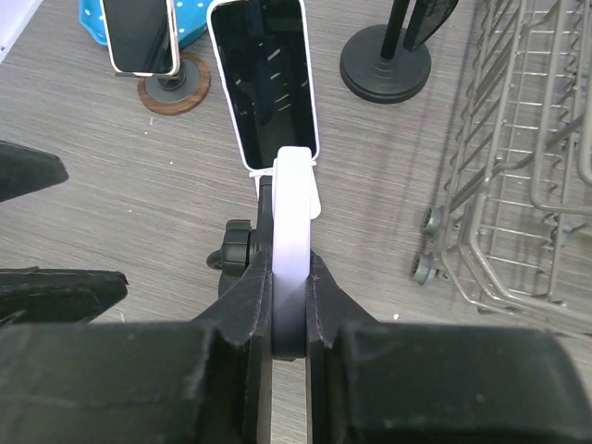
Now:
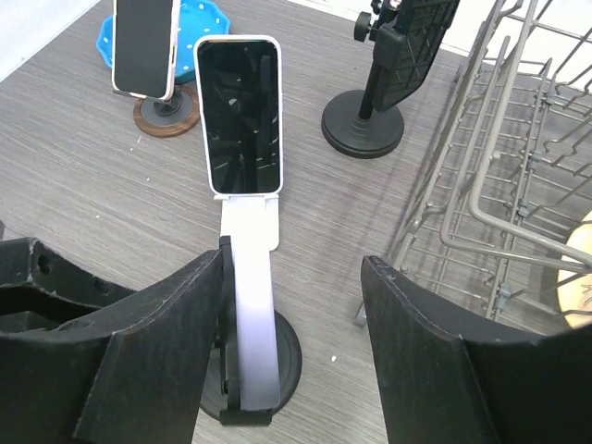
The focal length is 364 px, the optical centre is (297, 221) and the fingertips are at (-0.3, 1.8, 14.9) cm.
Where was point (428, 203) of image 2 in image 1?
[497, 156]
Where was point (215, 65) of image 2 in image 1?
[231, 29]
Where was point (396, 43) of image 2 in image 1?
out of view
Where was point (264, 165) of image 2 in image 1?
[297, 132]
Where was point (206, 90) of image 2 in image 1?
[225, 58]
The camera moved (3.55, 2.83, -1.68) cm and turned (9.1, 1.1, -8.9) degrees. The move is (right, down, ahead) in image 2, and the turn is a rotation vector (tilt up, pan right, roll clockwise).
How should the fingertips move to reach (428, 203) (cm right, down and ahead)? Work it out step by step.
Same point in image 1: (497, 156)
Lens distortion: small
With the camera's turn undone = (497, 156) rotated by (-9.1, -1.1, 8.9) degrees = (489, 245)
Parallax in x = 489 - 428 = 61 px
Pixels from centre = 489 - 297 = 192 px
Depth = (focal length * move right - pixels from centre * move ahead) / parallax = (364 * 3.55 - 192 * (-1.68)) / 61 = (1292.2 - (-322.56)) / 61 = 1614.76 / 61 = 26.5 cm
Right of the camera = (x - centre x) * depth / focal length = (428 - 297) * 26.5 / 364 = 9.5 cm
Down from the camera = (y - centre y) * depth / focal length = (203 - 221) * 26.5 / 364 = -1.3 cm
From the fingertips = (right, down, depth) - fingertips = (9.5, -1.3, 26.5) - (-0.3, 1.8, 14.9) = (9.8, -3.1, 11.6) cm
Between the fingers? no
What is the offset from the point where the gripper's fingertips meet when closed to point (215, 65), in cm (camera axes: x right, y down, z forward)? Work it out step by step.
Same point in image 1: (231, 29)
Lens distortion: small
With the camera's turn undone = (231, 29) rotated by (-9.1, -1.1, 8.9) degrees = (253, 89)
Parallax in x = 253 - 215 = 38 px
Pixels from centre = 253 - 297 = -44 px
Depth = (focal length * move right - pixels from centre * move ahead) / parallax = (364 * 3.55 - (-44) * (-1.68)) / 38 = (1292.2 - 73.92) / 38 = 1218.28 / 38 = 32.1 cm
Right of the camera = (x - centre x) * depth / focal length = (215 - 297) * 32.1 / 364 = -7.2 cm
Down from the camera = (y - centre y) * depth / focal length = (65 - 221) * 32.1 / 364 = -13.8 cm
From the fingertips = (right, down, depth) - fingertips = (-7.2, -13.8, 32.1) - (-0.3, 1.8, 14.9) = (-6.9, -15.6, 17.2) cm
Between the fingers? no
